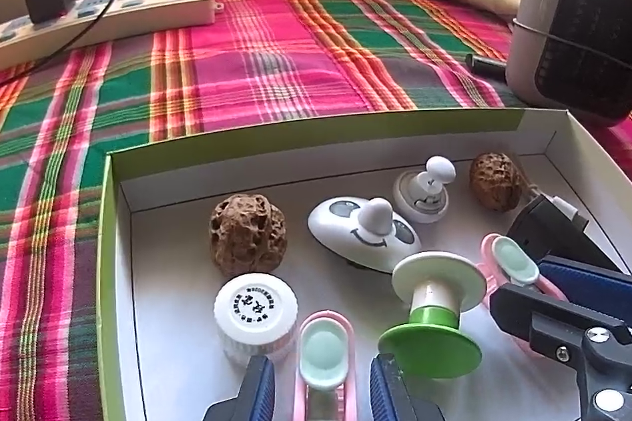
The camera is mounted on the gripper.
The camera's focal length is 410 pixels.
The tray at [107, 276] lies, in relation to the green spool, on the left side of it in the image.
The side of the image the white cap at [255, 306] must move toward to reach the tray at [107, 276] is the left.
